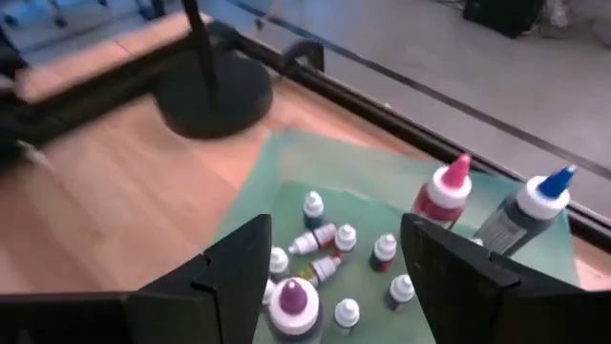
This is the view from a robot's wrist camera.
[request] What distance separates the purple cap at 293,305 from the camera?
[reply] The camera is 6.5 in from the purple cap at 293,305.
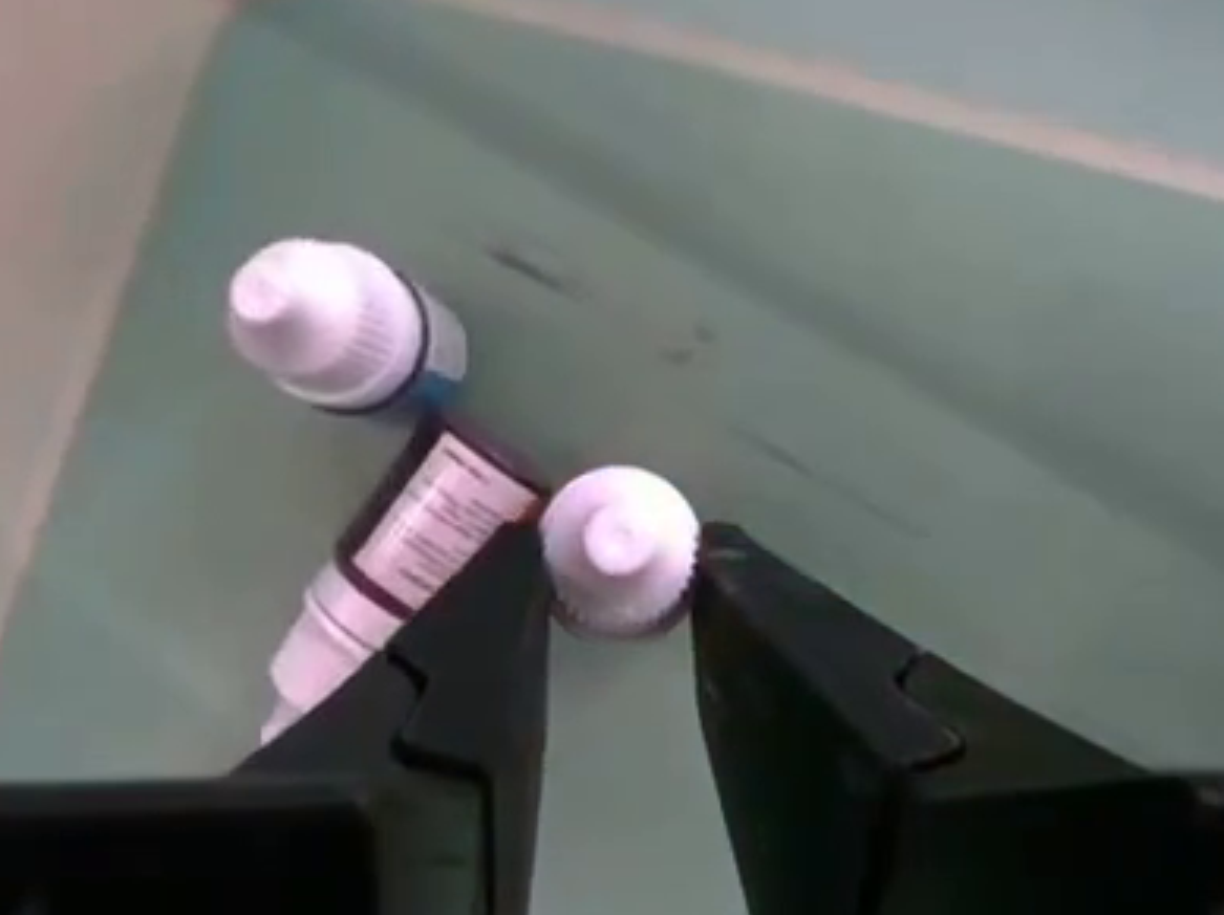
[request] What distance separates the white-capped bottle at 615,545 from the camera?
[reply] The camera is 3.7 in from the white-capped bottle at 615,545.
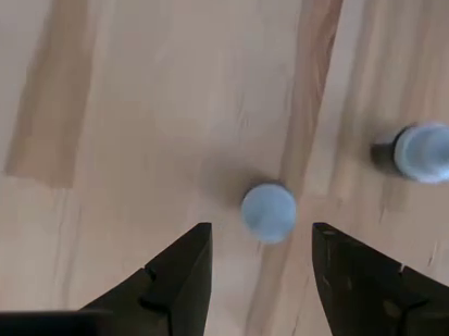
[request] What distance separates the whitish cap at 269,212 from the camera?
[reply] The camera is 4.0 in from the whitish cap at 269,212.
